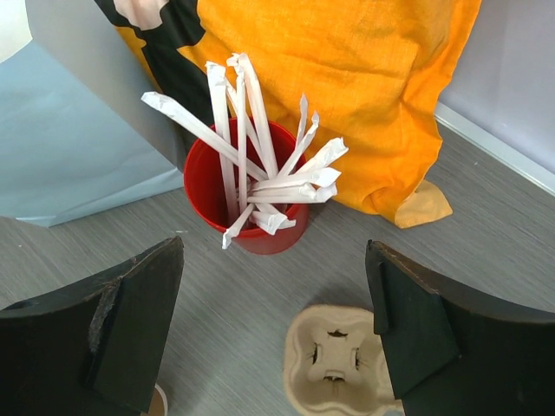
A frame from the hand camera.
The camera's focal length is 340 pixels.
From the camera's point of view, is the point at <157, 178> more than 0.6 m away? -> no
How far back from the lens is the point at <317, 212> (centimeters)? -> 42.7 cm
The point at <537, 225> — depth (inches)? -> 15.7 in
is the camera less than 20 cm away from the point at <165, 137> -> no
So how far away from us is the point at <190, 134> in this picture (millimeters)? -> 467 mm
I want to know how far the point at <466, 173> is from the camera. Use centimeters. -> 42.2 cm
